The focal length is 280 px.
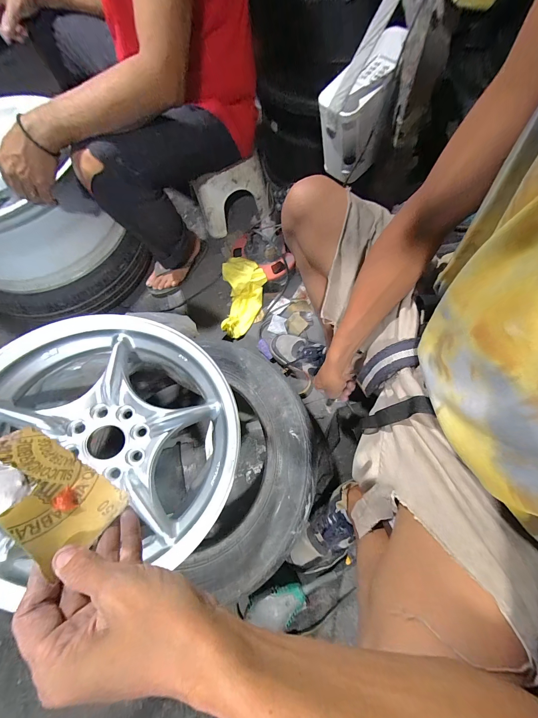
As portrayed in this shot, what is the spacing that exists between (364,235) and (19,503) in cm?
50.9

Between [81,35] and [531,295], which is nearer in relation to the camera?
[531,295]

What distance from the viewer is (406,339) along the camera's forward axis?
15.29 inches

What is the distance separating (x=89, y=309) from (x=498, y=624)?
3.368ft

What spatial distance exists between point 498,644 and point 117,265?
99.1cm

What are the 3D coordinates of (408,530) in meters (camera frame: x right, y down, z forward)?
(0.160, 0.196, 0.304)

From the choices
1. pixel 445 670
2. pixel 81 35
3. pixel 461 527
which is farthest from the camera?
pixel 81 35

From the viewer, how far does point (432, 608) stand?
22.5cm

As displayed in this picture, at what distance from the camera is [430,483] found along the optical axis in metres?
0.309

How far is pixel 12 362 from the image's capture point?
42.5 cm

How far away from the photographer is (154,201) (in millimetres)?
613

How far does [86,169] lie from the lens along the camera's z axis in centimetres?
50.1

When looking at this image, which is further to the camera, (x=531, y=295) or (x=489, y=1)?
(x=489, y=1)

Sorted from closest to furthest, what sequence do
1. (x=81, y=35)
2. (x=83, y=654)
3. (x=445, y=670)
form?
(x=83, y=654) → (x=445, y=670) → (x=81, y=35)

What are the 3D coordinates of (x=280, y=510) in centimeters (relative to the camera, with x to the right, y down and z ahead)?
(2.3, 27.9, 49.6)

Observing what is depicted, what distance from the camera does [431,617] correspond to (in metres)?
0.219

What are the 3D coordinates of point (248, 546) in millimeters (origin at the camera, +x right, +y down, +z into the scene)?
(-36, 341, 489)

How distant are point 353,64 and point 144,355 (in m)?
0.655

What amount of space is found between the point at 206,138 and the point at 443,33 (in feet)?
1.553

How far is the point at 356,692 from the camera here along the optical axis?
154mm

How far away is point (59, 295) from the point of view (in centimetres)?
77.9

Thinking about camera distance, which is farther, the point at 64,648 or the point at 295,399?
the point at 295,399

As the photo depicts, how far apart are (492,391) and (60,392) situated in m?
0.662
